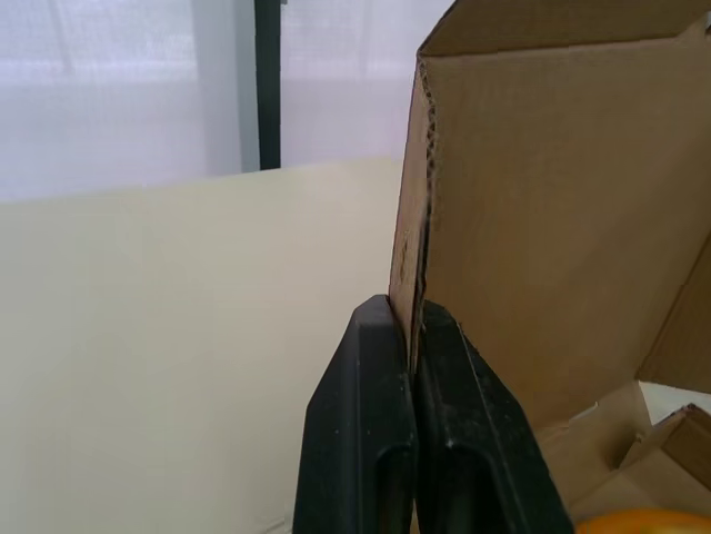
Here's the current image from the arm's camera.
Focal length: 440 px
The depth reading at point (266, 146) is 76.4 cm.
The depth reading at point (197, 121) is 70.9 cm.
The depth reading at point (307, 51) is 74.7 cm.
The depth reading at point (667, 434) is 23.6 cm.
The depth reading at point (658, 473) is 23.6 cm.
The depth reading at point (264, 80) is 70.0 cm.
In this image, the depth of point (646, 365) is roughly 25.5 cm.
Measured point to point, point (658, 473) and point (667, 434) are 2.2 cm apart.
